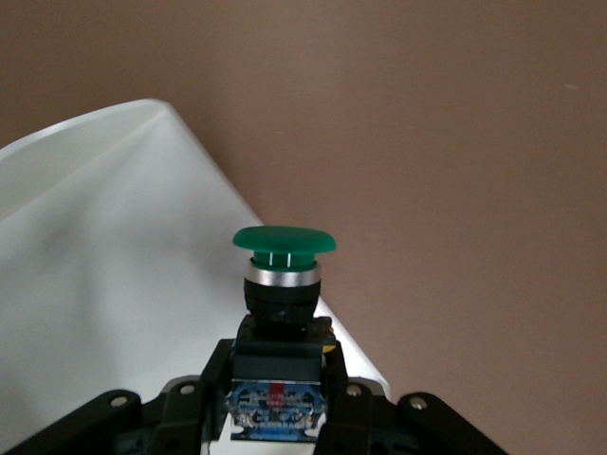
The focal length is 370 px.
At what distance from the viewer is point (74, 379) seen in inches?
9.83

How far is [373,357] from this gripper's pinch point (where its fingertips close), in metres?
0.20

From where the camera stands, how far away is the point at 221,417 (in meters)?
0.13

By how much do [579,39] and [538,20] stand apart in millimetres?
48

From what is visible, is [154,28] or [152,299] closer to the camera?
[152,299]

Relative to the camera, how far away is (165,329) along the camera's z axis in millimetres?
259

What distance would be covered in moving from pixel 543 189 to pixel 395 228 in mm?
160

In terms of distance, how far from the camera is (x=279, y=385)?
13.9 cm

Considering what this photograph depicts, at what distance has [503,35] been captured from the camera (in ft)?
1.22

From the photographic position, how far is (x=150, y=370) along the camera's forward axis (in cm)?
25.5

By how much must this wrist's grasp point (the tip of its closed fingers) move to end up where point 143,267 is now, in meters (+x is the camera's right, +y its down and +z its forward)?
(-0.105, -0.032, 0.096)

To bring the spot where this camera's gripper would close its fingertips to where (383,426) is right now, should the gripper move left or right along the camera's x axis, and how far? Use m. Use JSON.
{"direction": "right", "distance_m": 0.034}

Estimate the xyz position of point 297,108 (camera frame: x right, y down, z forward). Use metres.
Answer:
(-0.008, -0.113, 0.345)

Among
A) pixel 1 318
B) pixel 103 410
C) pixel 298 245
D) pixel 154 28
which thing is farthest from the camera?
pixel 154 28

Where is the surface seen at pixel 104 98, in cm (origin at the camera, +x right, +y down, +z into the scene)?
(-18.1, -11.8, 32.8)

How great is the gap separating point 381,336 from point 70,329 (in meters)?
0.25

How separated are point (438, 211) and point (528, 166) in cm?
10.7

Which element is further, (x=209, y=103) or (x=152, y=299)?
(x=209, y=103)

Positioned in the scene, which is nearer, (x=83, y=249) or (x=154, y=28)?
(x=83, y=249)

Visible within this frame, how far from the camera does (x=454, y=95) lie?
1.189ft

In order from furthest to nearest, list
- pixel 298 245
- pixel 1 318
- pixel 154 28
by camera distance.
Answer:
pixel 154 28, pixel 1 318, pixel 298 245

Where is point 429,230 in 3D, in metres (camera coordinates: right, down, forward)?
(0.118, 0.002, 0.351)

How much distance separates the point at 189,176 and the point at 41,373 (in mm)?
168

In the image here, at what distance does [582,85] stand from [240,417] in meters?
0.45

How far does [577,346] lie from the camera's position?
1.176 ft

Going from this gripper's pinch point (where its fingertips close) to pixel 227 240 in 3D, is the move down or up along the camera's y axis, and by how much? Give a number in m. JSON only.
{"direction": "up", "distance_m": 0.051}

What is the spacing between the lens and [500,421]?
347 millimetres
